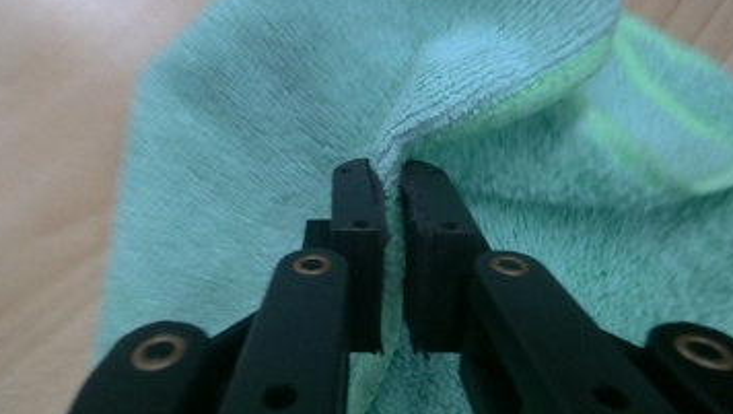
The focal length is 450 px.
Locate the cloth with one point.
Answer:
[495,101]

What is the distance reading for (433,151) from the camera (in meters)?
0.117

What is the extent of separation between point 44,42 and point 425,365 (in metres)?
0.164

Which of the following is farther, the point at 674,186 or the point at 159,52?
the point at 159,52

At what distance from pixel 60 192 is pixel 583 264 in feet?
0.481

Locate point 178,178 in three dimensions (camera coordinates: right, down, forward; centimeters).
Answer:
(-5.2, -0.8, 12.1)

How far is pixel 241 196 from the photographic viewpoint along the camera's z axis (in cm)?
12.0

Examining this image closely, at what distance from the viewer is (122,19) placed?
154mm

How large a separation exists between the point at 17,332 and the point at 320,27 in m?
0.122

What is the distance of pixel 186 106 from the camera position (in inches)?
5.16

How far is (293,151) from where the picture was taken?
12.7cm

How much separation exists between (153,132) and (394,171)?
0.072 m

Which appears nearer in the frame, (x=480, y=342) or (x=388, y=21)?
(x=480, y=342)

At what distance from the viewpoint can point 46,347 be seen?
0.115m

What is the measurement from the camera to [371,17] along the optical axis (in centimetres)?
14.2

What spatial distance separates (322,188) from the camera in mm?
122

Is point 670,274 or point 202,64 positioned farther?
point 202,64

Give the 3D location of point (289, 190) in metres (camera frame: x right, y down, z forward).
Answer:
(-0.021, -0.004, 0.121)
